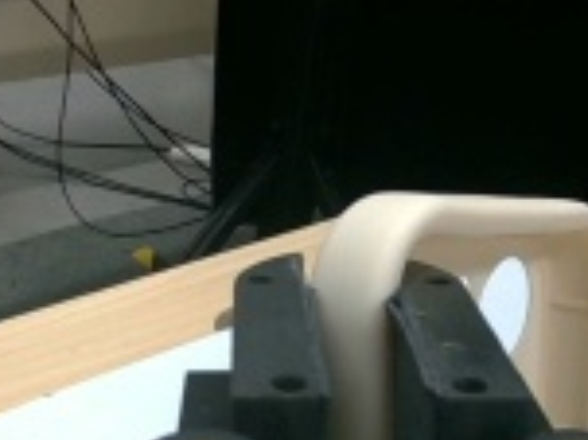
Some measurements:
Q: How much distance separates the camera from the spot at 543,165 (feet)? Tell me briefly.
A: From the viewpoint of this photo, the spot at 543,165 is 4.1 ft away.
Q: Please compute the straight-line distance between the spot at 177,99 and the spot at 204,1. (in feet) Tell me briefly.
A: Straight-line distance, the spot at 177,99 to the spot at 204,1: 1.8 ft.
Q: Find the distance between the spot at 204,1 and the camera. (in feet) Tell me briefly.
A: Measured from the camera, the spot at 204,1 is 6.1 ft away.
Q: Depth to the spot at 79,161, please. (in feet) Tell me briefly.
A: The spot at 79,161 is at a depth of 6.9 ft.
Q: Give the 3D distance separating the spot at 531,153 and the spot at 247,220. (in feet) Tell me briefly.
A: The estimated distance from the spot at 247,220 to the spot at 531,153 is 1.9 ft.
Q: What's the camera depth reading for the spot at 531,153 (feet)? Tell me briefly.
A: The depth of the spot at 531,153 is 4.1 ft.
